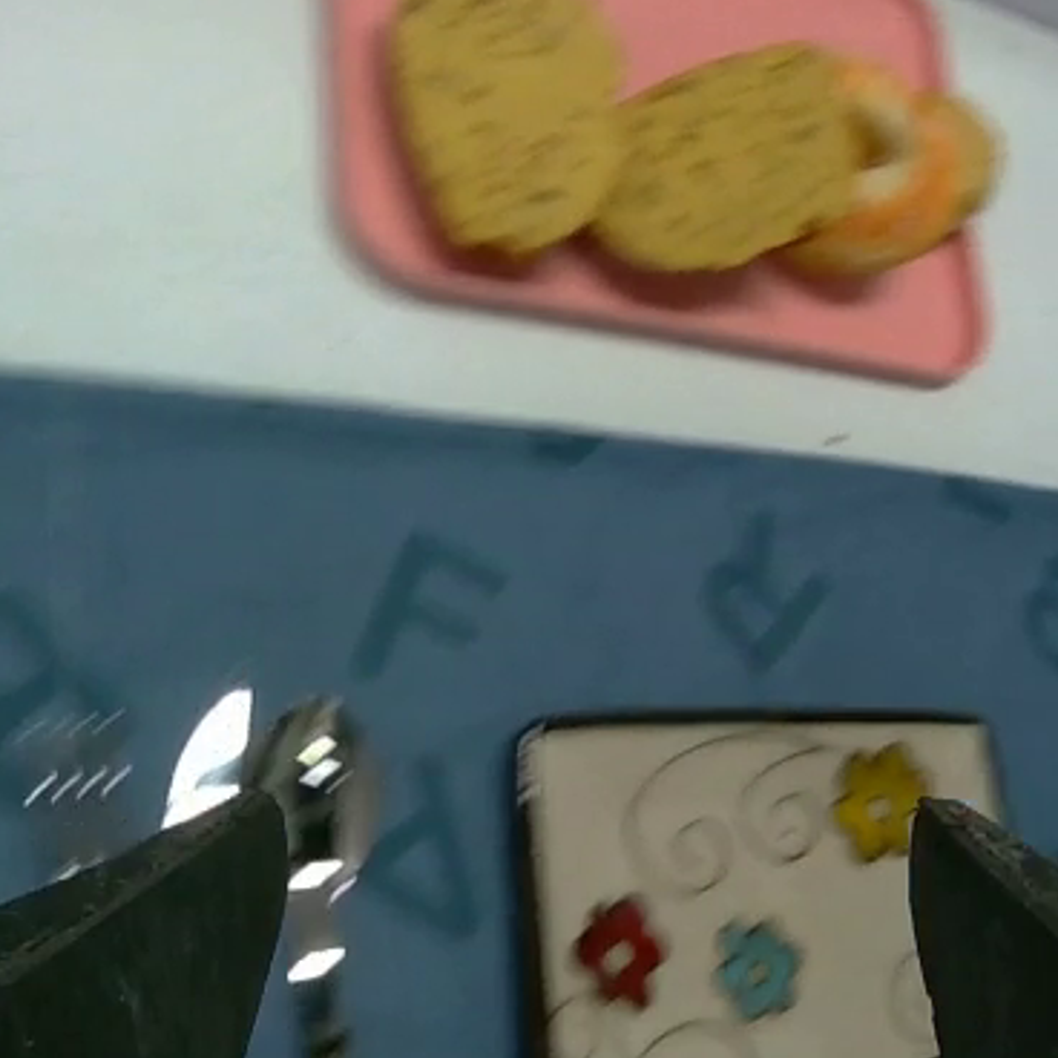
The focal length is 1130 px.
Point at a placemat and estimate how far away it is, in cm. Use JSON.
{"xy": [116, 547], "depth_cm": 34.0}
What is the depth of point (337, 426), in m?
0.379
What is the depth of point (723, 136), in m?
0.431
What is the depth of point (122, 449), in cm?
34.6
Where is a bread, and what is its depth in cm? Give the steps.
Location: (743, 153)
Edges: (696, 68), (744, 261)
Size in the image = √((744 - 696)² + (261 - 68)²) = 199 px
Actual size ≈ 7.7 cm
Depth = focal length · actual size / size in the image = 1130 · 7.7 / 199 = 43.7 cm
